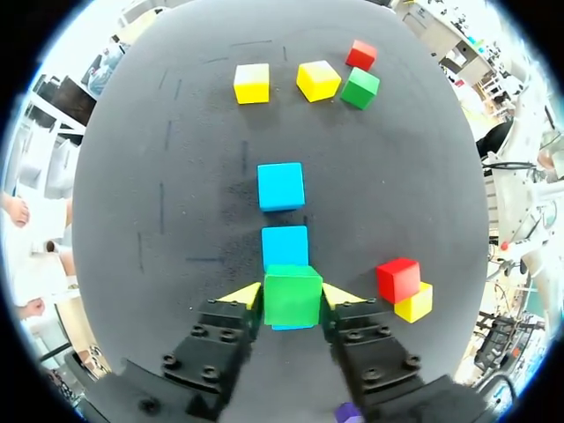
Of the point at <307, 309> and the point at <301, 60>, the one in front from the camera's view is the point at <307, 309>.
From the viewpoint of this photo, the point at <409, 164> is 16.7 centimeters away.
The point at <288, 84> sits 16.3 centimeters from the camera.
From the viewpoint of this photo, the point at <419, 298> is 12.7 centimeters away.
